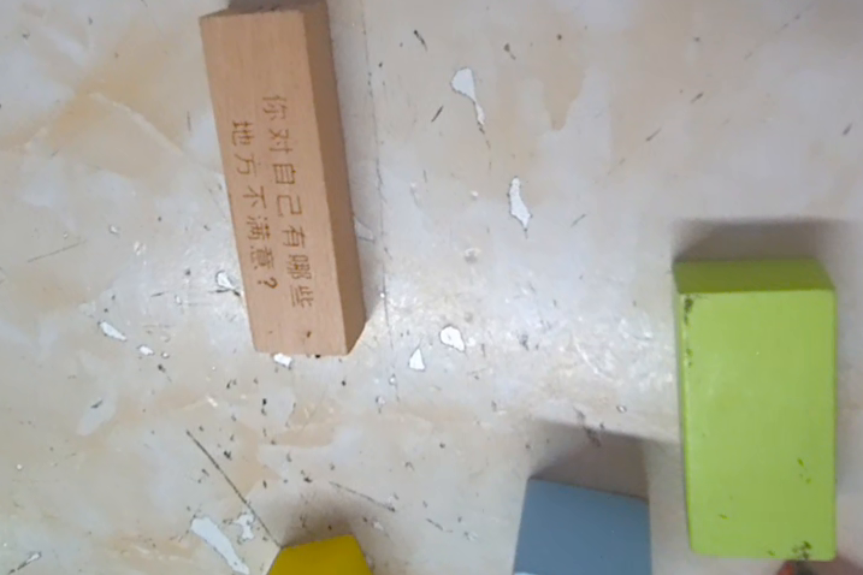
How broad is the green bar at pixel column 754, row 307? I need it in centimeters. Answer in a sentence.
The green bar at pixel column 754, row 307 has a width of 3.0 cm.

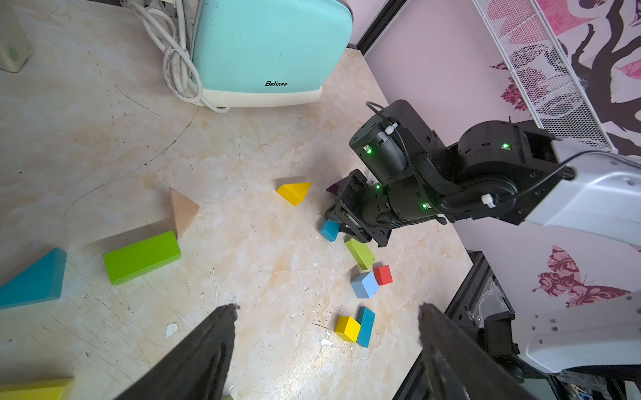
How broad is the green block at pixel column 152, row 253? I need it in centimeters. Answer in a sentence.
The green block at pixel column 152, row 253 has a width of 3.1 cm.

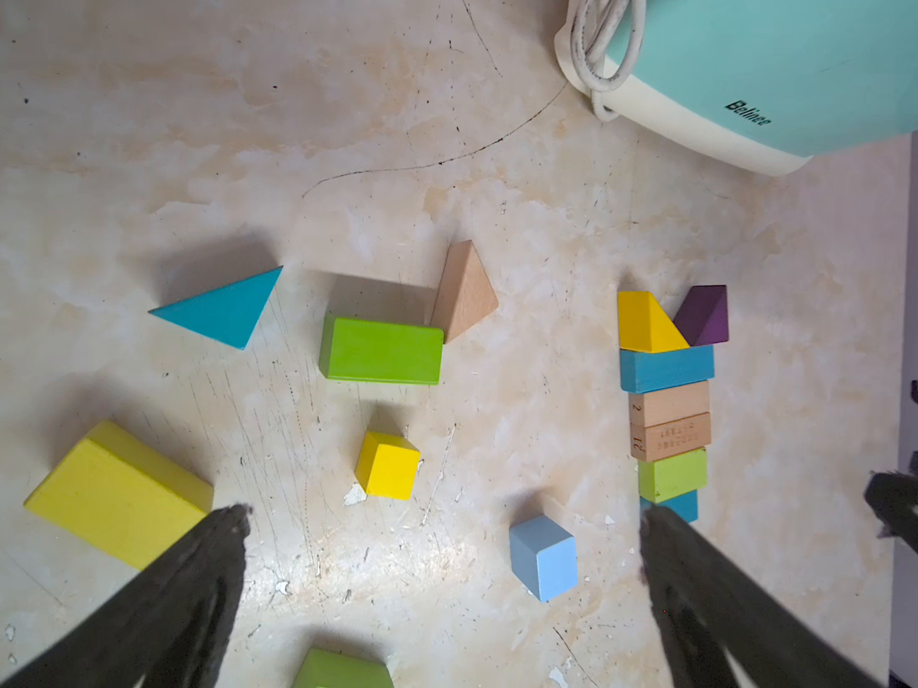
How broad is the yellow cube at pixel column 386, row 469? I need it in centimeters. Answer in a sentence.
The yellow cube at pixel column 386, row 469 has a width of 3.2 cm.

